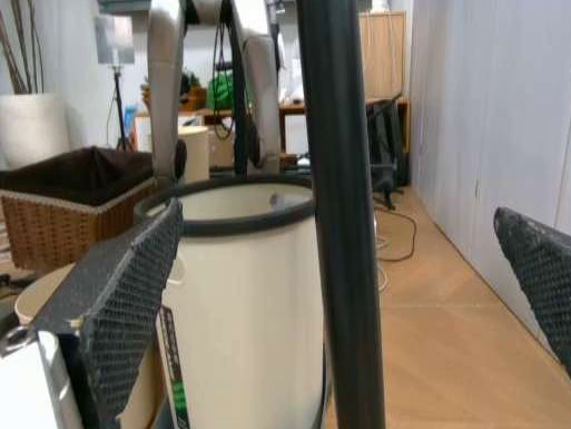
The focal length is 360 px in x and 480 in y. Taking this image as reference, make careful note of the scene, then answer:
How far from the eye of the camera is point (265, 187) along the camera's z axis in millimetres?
533

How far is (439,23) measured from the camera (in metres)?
1.62

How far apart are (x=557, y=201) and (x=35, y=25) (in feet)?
10.54

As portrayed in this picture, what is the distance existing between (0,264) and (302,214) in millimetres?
1661

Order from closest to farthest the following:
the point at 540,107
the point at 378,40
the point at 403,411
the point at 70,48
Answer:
the point at 403,411 → the point at 540,107 → the point at 378,40 → the point at 70,48

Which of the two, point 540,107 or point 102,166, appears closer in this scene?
point 540,107

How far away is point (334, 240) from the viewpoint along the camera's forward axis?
0.928 feet

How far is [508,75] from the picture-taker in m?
1.04

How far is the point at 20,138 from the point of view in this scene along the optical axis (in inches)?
93.85

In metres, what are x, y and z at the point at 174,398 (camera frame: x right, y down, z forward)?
(-0.125, 0.156, 0.415)

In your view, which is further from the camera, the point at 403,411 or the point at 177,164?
the point at 177,164

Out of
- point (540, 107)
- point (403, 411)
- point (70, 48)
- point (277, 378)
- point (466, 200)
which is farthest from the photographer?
point (70, 48)

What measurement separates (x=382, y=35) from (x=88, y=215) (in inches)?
70.41

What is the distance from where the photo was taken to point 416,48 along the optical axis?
78.42 inches

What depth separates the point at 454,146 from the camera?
1448 millimetres

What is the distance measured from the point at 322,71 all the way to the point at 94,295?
0.22 metres

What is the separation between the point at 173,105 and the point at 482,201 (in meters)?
1.03

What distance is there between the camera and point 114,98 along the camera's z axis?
2.70m

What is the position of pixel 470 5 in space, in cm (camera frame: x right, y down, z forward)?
(68.3, -57.8, 128.0)

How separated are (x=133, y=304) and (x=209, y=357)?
302 mm

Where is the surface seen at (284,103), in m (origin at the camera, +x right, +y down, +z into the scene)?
(-0.001, -0.541, 2.322)

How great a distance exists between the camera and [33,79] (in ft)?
8.69

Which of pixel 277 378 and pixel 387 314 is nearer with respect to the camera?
pixel 277 378
